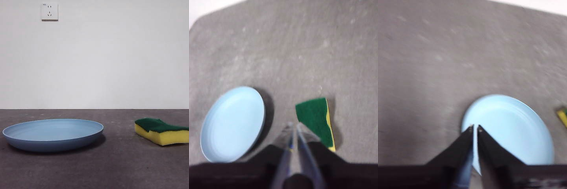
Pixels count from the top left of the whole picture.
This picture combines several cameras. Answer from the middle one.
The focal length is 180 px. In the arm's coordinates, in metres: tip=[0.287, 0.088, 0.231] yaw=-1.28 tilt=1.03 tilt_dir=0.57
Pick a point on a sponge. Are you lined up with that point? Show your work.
Sponge: at (317, 118)
Spot straight below the gripper: (347, 177)
Gap right in the image ≈ -0.033 m
Gap up in the image ≈ 0.100 m
Image right, in the arm's axes = (cos(yaw), sin(yaw)) = (cos(-1.28), sin(-1.28)) = (0.287, -0.958)
Image up, in the arm's axes = (-sin(yaw), cos(yaw)) = (0.958, 0.287)
Move = gap right × image right + gap up × image up = -0.033 × (0.287, -0.958) + 0.100 × (0.958, 0.287) = (0.086, 0.060) m
Goal = tip + move = (0.287, 0.088) + (0.086, 0.060) = (0.373, 0.148) m
Distance to move = √(0.086² + 0.060²) = 0.105 m
Lined up (within 0.02 m)? 0.105 ≥ 0.02, so no
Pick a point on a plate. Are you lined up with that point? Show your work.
Plate: at (232, 123)
Spot straight below the gripper: (347, 177)
Gap right in the image ≈ -0.272 m
Gap up in the image ≈ 0.144 m
Image right, in the arm's axes = (cos(yaw), sin(yaw)) = (cos(-1.28), sin(-1.28)) = (0.287, -0.958)
Image up, in the arm's axes = (-sin(yaw), cos(yaw)) = (0.958, 0.287)
Move = gap right × image right + gap up × image up = -0.272 × (0.287, -0.958) + 0.144 × (0.958, 0.287) = (0.060, 0.302) m
Goal = tip + move = (0.287, 0.088) + (0.060, 0.302) = (0.347, 0.390) m
Distance to move = √(0.060² + 0.302²) = 0.308 m
Lined up (within 0.02 m)? 0.308 ≥ 0.02, so no
